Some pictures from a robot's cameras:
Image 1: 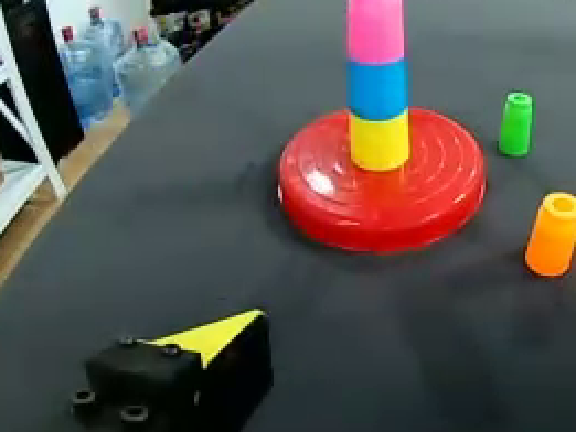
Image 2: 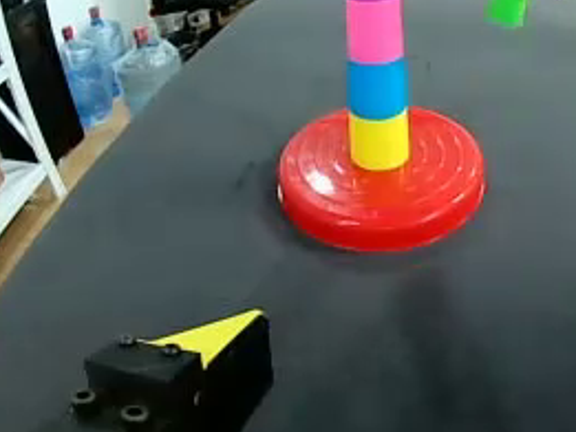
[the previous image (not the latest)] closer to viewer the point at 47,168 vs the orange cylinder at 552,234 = The orange cylinder at 552,234.
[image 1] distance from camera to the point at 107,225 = 39.8cm.
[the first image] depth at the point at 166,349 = 8.6cm.
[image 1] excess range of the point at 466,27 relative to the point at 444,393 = 37.8cm.
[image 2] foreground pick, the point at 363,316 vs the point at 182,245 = The point at 363,316.
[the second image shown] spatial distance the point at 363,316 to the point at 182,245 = 15.6cm.
